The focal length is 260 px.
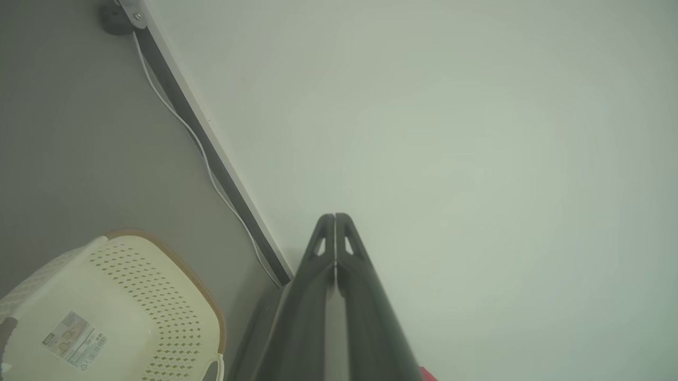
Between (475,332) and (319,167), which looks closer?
(319,167)

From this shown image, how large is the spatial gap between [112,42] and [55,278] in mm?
563

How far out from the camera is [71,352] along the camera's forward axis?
366 millimetres

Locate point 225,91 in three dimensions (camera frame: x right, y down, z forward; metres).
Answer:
(-0.290, -0.282, 0.648)

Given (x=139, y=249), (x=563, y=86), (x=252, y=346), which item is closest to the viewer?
(x=139, y=249)

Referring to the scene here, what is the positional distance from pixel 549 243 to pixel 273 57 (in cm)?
94.2

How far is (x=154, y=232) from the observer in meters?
0.56

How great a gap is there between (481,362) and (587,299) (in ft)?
1.86

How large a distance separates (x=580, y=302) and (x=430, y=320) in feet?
1.75

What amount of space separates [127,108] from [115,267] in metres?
0.35

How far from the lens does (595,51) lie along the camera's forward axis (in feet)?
1.68

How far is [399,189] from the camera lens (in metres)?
0.75

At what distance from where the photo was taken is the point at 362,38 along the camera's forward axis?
551mm

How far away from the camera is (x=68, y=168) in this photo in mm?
422

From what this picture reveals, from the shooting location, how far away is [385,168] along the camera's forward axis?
0.72 metres

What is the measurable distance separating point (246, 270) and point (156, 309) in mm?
369

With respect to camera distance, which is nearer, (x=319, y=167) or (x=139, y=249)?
(x=139, y=249)

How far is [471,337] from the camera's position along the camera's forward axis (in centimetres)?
108.5

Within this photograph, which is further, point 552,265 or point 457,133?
point 552,265

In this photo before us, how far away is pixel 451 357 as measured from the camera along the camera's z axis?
1202 millimetres

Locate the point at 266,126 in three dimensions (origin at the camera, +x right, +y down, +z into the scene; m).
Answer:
(-0.197, -0.203, 0.688)

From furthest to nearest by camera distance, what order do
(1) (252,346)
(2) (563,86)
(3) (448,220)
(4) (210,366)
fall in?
1. (3) (448,220)
2. (1) (252,346)
3. (2) (563,86)
4. (4) (210,366)

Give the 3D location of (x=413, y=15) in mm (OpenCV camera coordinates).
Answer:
(151, -383, 517)
